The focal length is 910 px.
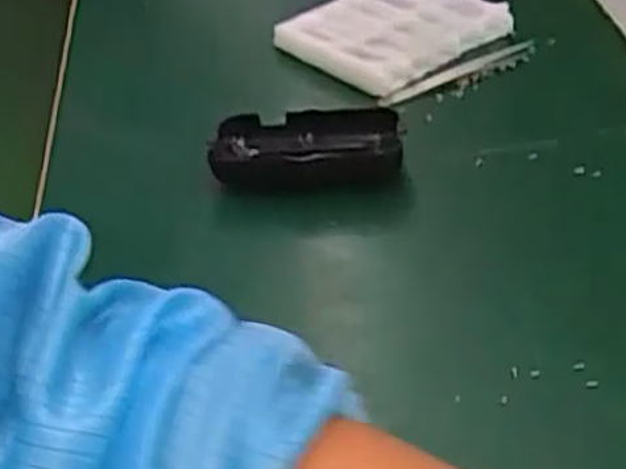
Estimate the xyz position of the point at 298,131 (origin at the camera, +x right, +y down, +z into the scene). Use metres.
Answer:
(-0.008, -0.059, 0.544)

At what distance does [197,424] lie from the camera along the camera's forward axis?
0.821ft

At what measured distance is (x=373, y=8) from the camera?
26.16 inches

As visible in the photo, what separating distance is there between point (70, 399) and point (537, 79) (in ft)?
1.463

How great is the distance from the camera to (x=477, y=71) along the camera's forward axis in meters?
0.596

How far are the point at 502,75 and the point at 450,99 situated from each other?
0.041 meters

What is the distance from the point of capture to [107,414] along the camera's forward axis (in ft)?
0.821

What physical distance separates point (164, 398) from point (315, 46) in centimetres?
40.8

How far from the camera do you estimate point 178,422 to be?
25.2 cm

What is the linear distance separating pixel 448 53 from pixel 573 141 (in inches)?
4.35

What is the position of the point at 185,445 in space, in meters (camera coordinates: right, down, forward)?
(-0.035, 0.058, 0.248)

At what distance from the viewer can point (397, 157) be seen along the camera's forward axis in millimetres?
507

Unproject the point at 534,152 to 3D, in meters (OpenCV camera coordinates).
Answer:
(0.127, -0.047, 0.525)

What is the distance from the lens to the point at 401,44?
64.8 cm

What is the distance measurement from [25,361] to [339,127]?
12.04 inches

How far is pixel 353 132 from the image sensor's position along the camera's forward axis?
0.538 metres

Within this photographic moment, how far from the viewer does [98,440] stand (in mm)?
245
